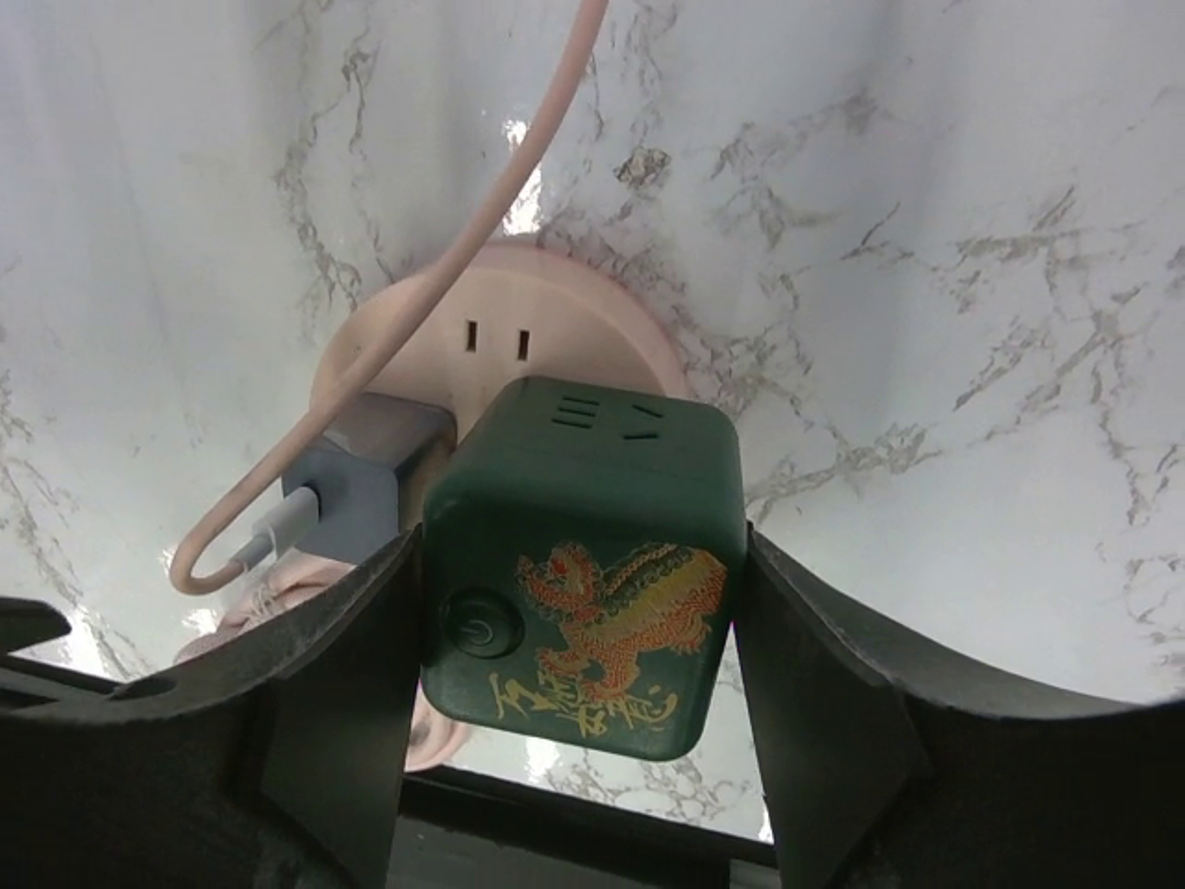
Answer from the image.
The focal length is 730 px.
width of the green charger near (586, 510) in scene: 0.054 m.
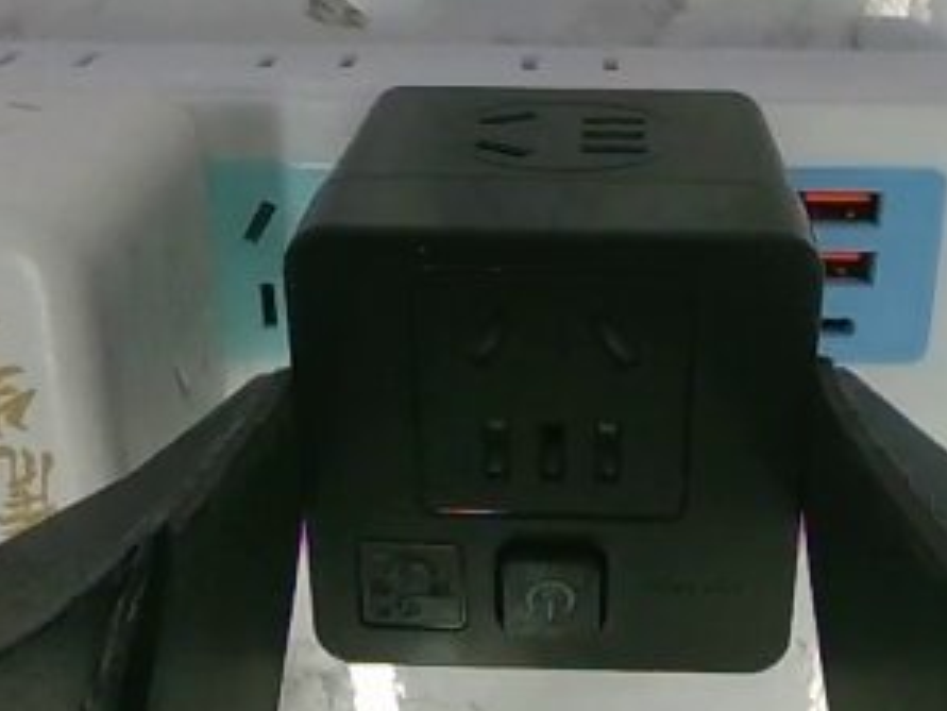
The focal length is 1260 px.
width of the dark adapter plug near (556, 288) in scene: 0.057 m.
